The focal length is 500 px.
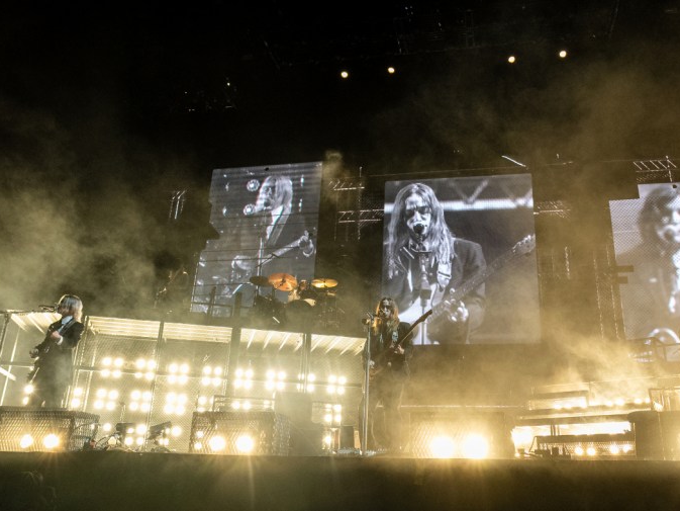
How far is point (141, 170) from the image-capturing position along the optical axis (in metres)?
11.5

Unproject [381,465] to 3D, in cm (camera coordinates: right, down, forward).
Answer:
(19, 95, 226)

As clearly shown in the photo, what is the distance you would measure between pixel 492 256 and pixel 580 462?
27.5ft

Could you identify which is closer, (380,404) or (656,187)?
(380,404)

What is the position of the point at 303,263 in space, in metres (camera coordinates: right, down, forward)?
(-0.82, 0.19, 11.61)

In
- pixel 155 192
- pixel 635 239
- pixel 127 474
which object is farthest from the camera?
pixel 155 192

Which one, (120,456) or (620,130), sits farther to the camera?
(620,130)

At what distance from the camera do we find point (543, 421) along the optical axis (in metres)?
8.59

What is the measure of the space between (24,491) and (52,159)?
7.71 m

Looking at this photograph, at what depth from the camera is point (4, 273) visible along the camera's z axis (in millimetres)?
8338

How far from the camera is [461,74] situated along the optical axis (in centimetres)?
989

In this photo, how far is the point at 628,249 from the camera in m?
9.82

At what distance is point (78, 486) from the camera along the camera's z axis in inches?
94.5

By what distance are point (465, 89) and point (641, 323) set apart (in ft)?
19.0

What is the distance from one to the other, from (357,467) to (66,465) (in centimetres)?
133

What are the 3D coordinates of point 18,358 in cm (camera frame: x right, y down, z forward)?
(-559, 180, 912)

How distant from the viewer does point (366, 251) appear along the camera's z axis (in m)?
11.4

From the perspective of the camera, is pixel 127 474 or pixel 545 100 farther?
pixel 545 100

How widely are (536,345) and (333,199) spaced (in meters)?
5.58

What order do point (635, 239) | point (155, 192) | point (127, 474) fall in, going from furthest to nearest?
point (155, 192)
point (635, 239)
point (127, 474)

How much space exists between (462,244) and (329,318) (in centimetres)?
317

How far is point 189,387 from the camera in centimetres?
922

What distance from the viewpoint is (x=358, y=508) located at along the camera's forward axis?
7.49ft
